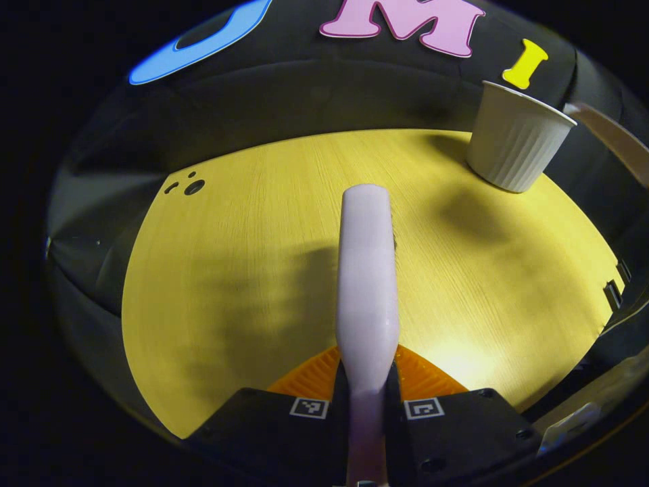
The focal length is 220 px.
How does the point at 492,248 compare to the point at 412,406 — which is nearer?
the point at 412,406

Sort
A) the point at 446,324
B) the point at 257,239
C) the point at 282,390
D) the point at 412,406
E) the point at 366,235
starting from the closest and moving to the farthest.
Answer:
the point at 412,406 → the point at 282,390 → the point at 366,235 → the point at 446,324 → the point at 257,239

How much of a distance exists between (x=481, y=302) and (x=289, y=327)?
0.21 metres

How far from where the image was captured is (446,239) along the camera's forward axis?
24.3 cm

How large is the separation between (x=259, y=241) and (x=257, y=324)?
4.45 inches

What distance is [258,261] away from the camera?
0.25 metres

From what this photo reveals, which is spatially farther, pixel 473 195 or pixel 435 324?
pixel 473 195

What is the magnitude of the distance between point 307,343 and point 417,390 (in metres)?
0.14

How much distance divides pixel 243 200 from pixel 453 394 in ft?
1.14

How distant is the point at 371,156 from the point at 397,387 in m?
0.39

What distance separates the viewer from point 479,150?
11.24 inches

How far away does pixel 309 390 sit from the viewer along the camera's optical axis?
8.2 cm

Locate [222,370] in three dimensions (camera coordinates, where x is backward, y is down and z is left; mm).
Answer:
(-179, 154, 122)

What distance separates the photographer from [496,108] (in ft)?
0.65

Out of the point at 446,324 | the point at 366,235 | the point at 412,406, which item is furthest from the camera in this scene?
the point at 446,324

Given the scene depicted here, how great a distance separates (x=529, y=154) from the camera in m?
0.20

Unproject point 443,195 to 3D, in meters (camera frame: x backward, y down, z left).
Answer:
(-0.289, -0.086, -0.181)

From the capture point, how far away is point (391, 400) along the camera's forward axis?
0.07 metres

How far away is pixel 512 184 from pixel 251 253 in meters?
0.45

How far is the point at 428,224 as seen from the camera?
0.26 meters

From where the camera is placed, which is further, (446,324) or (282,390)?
(446,324)

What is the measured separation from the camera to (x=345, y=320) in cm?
10.7

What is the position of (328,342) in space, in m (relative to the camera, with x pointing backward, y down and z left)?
(-0.191, 0.109, 0.000)
